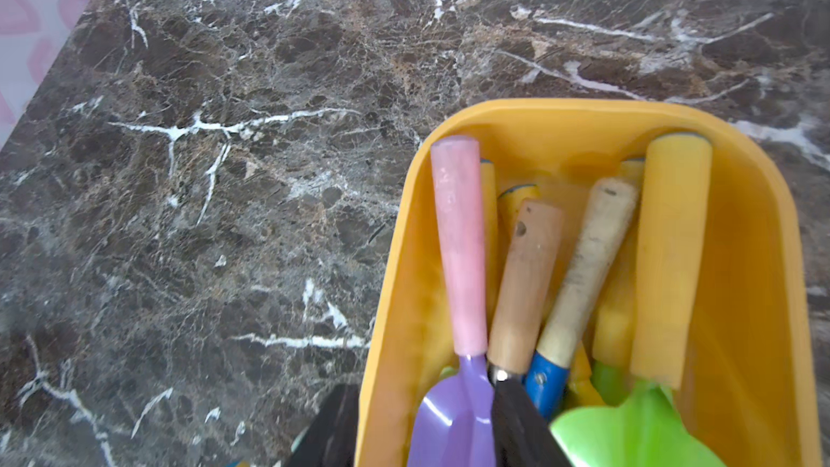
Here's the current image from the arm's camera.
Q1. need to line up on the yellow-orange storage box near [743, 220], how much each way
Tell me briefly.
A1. Jog 144 millimetres right and 8 millimetres up.

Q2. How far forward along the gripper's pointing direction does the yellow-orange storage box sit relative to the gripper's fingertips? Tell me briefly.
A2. Still 79 millimetres.

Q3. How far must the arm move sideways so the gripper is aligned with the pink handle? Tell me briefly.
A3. Probably 19 millimetres right.

